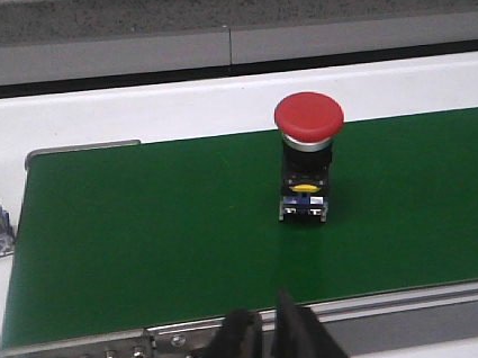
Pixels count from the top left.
### 0.05 m of clearance, enough for the red-capped button at [308, 117]?
yes

### Distance of the red-capped button at [308, 117] from the lens, in meters?
That's 0.301 m.

### Work out how far the red-capped button at [308, 117] is from the green conveyor belt at [144, 235]. [meters]
~0.125 m

